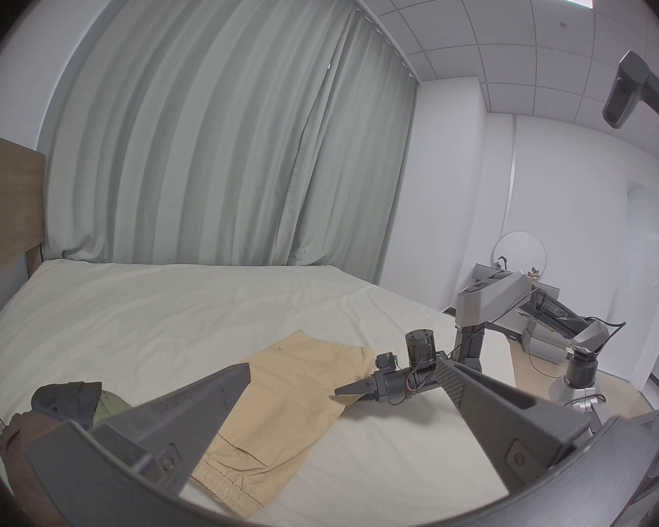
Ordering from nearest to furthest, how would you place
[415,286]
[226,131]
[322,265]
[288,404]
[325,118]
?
[288,404], [226,131], [325,118], [322,265], [415,286]

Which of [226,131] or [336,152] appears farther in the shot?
[336,152]

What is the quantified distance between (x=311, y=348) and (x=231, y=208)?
946 millimetres

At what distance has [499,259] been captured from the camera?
1.960m

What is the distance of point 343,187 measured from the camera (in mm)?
1622

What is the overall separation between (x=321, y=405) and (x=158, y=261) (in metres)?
1.089

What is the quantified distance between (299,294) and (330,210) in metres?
0.885

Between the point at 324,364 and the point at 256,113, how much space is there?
50.95 inches

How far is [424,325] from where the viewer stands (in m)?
0.855

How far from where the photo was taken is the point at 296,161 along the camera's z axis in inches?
49.83

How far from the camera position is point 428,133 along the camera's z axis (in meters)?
1.896

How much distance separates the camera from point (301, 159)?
4.137 ft

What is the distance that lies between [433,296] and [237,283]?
1967 mm

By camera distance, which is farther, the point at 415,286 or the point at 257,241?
the point at 415,286

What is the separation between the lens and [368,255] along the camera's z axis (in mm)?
2193

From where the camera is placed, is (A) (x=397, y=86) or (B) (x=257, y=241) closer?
(B) (x=257, y=241)

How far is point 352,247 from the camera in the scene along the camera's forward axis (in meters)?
1.999

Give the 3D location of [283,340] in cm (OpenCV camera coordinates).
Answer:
(-13.0, 21.4, 52.9)

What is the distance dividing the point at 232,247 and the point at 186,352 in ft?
2.837

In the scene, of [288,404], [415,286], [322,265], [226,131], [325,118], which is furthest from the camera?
[415,286]

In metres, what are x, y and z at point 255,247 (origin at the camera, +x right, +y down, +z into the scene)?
(-0.496, -0.108, 1.295)

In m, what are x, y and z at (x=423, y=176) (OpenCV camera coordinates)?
(1.051, -0.985, 1.997)

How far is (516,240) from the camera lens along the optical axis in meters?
1.845
